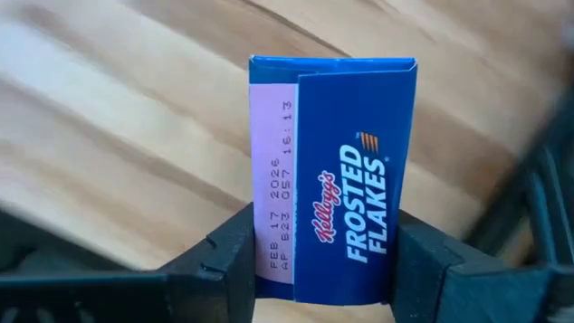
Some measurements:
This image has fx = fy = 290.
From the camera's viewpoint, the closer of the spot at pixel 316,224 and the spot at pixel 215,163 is the spot at pixel 316,224.
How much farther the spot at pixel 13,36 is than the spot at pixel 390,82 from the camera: 137 millimetres.
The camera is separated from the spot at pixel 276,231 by 81 millimetres.
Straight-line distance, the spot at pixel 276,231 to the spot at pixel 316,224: 11 millimetres.
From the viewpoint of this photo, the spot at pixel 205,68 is 209 millimetres away.
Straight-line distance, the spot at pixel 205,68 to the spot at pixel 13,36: 137 millimetres.
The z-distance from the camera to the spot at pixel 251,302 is 82 millimetres.
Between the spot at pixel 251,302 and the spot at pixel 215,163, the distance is 151 millimetres.
